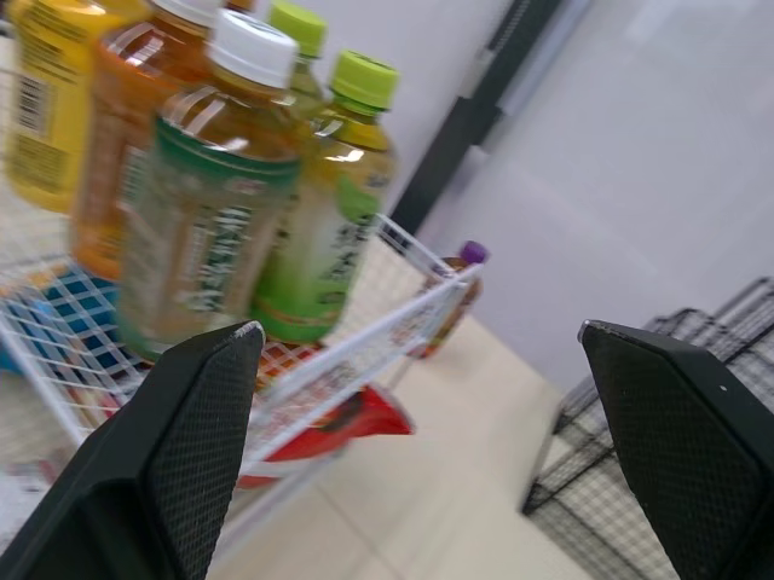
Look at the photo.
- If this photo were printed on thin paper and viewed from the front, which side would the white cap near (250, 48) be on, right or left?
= left
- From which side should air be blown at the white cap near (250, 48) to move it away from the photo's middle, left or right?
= right
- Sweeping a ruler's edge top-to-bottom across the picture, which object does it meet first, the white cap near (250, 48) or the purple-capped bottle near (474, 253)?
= the white cap
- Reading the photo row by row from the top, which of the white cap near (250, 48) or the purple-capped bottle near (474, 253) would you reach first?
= the white cap
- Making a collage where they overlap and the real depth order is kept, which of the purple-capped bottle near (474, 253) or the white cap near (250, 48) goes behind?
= the purple-capped bottle
